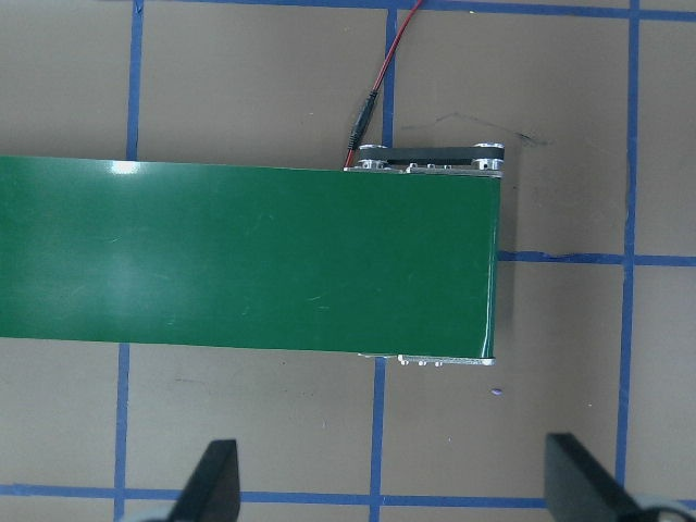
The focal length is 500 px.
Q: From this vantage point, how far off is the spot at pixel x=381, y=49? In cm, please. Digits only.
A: 47.8
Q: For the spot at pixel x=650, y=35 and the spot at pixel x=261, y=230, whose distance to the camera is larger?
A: spot at pixel x=650, y=35
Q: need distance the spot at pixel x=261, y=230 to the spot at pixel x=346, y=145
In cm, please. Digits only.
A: 12.9
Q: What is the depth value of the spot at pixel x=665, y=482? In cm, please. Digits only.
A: 48.8
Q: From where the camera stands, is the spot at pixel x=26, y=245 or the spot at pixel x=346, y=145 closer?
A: spot at pixel x=26, y=245
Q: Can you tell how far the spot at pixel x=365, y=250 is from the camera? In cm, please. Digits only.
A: 41.2
